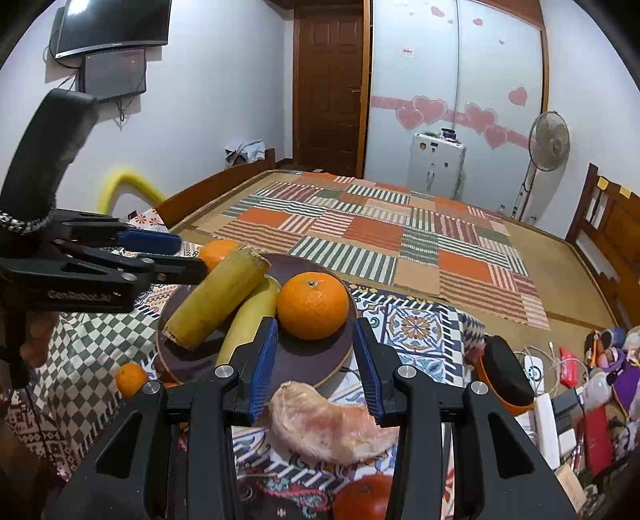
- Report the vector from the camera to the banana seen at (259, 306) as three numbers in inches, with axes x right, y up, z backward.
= [-1.8, -1.4, -8.0]
